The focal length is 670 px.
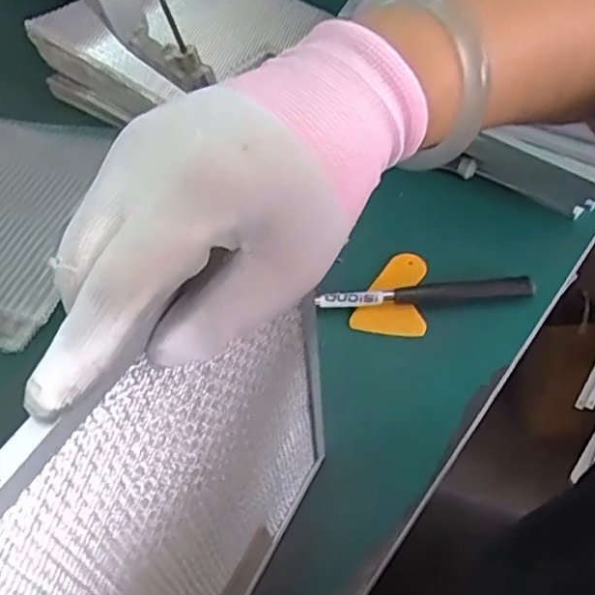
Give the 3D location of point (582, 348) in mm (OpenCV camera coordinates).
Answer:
(481, 85, 1120)

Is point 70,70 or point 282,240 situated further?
point 70,70

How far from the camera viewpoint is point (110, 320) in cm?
19.6

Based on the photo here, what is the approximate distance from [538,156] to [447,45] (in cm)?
43.2

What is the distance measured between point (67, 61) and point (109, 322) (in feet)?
2.557

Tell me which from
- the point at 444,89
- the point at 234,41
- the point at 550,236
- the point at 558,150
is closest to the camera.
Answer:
the point at 444,89

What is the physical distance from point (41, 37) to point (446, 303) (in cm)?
63.0

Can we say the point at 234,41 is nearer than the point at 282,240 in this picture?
No

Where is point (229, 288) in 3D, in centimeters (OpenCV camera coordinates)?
(-2.4, -0.3, 23.4)

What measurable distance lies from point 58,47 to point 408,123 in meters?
0.752

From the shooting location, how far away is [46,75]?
2.964 feet

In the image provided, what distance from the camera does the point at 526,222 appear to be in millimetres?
746

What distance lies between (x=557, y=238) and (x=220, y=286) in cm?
59.3

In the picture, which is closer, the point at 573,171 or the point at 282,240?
the point at 282,240

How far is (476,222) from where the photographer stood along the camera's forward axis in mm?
798

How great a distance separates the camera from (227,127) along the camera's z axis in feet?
0.665

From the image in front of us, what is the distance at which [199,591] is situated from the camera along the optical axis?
449mm

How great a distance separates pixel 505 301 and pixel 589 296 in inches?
26.22

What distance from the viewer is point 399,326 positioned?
2.080 ft

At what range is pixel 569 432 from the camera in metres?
1.146

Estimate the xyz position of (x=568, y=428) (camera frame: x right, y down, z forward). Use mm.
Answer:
(466, 225, 1142)

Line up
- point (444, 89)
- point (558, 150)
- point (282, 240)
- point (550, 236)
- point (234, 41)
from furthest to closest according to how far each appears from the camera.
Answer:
1. point (234, 41)
2. point (550, 236)
3. point (558, 150)
4. point (444, 89)
5. point (282, 240)

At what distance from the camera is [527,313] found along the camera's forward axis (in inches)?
25.32
